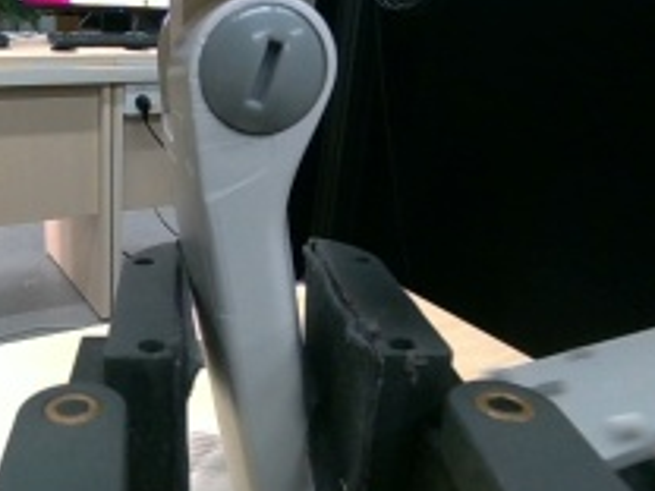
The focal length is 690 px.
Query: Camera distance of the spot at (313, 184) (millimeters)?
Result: 1698
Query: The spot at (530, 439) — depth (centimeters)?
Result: 6.9
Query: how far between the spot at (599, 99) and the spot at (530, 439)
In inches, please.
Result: 50.9
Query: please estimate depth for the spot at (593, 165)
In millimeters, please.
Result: 1282
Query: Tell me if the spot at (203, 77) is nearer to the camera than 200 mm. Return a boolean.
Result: true
